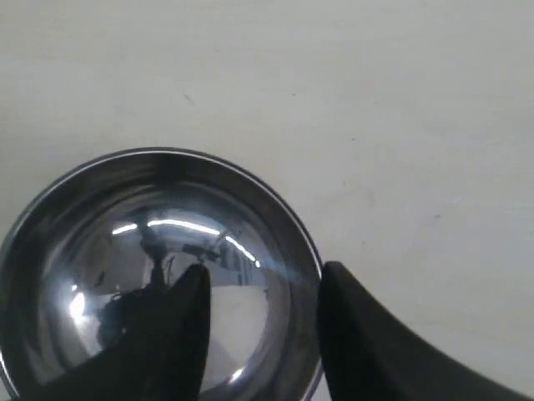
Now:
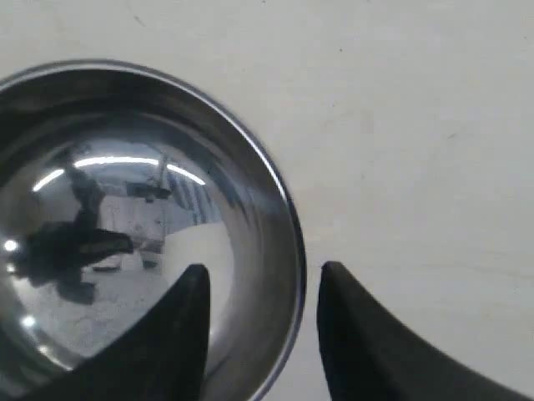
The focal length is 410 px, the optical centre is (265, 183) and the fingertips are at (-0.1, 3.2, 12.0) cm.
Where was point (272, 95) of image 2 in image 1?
[295, 168]
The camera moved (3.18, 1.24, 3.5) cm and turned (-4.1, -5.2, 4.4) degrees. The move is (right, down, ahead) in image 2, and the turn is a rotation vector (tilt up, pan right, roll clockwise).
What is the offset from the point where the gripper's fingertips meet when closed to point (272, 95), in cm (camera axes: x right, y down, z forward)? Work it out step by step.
Same point in image 1: (295, 168)
Lens distortion: small
Corrected for the turn = (295, 168) rotated by (4.1, 5.2, -4.4) degrees = (331, 134)
Parallax in x = 331 - 272 = 59 px
Pixels from centre = 331 - 265 = 66 px
Depth = (focal length · move right - pixels from centre · move ahead) / parallax = (410 · 3.18 - 66 · 3.5) / 59 = (1303.8 - 231) / 59 = 1072.8 / 59 = 18.2 cm
Right of the camera = (x - centre x) · depth / focal length = (272 - 265) · 18.2 / 410 = 0.3 cm
Down from the camera = (y - centre y) · depth / focal length = (95 - 183) · 18.2 / 410 = -3.9 cm
Offset = (right, down, depth) - fingertips = (0.3, -3.9, 18.2) - (-0.1, 3.2, 12.0) = (0.4, -7.1, 6.2) cm
Between the fingers? no
